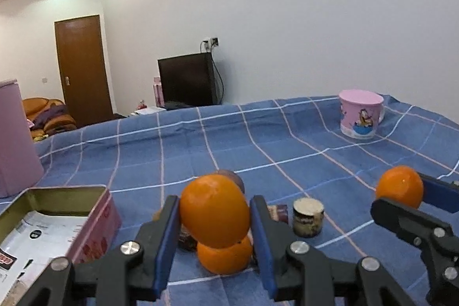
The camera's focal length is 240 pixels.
Q: Which of the orange near (214, 207) or the pink cup would a ball rolled straight from the camera at constant speed hit first, if aimed at each in turn?
(1) the orange
(2) the pink cup
A: (1) the orange
Q: Which side of the pink cup would you tap to send it toward the middle of the picture, right or left?
(1) left
(2) right
A: (2) right
Q: In a mirror-image copy of this picture, where would the pink cup be relative to the orange near (214, 207): right or left?
(1) left
(2) right
A: (1) left
Q: Suppose you skip the pink cup except when it is farther from the camera than the orange near (214, 207). Do you skip the pink cup?
(1) yes
(2) no
A: (2) no
Q: If this photo were turned upside down, which would then appear lower in it: the orange near (214, 207) or the pink cup?
(1) the pink cup
(2) the orange
A: (1) the pink cup
